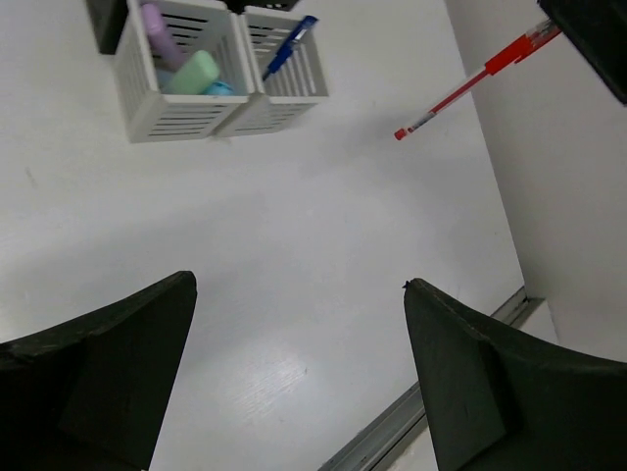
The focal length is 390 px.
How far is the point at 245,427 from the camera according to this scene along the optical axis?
390mm

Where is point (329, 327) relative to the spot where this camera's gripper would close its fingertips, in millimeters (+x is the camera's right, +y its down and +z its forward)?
(26, 91, 320)

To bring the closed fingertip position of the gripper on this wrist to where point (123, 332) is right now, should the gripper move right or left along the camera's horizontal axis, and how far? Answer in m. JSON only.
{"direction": "left", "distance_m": 0.041}

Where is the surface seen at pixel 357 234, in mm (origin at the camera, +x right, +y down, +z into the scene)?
(58, -7, 515)

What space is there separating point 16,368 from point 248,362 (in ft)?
1.170

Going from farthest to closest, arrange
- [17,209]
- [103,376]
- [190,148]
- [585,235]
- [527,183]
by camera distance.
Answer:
1. [527,183]
2. [585,235]
3. [190,148]
4. [17,209]
5. [103,376]

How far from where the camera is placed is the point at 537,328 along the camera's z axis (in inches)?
30.08

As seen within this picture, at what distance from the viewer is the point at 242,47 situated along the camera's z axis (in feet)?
1.043

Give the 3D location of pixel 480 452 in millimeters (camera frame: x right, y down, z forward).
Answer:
(35, 45, 80)

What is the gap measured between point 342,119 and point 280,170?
0.134 m

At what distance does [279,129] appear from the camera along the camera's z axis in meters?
0.445

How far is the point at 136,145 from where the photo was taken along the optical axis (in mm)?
360

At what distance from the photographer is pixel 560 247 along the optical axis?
2.463 feet

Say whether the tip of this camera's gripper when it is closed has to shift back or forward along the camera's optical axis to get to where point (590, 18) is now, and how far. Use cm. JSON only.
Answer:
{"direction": "forward", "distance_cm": 6.9}

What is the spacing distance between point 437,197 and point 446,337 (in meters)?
0.565

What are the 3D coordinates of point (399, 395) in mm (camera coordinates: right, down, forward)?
(118, 215, 527)

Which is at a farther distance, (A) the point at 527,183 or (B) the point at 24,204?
(A) the point at 527,183

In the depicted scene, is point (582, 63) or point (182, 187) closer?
point (182, 187)

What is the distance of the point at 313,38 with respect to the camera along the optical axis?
0.371 m

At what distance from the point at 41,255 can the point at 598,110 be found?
80.8 cm

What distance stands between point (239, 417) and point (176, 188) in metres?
0.238

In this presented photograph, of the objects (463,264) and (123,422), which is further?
(463,264)

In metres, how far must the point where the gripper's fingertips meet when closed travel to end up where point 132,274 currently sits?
0.251

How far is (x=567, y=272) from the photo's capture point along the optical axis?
2.477 ft

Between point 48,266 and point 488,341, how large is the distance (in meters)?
0.339

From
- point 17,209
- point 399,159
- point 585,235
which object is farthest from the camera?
point 585,235

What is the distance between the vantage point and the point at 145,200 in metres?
0.359
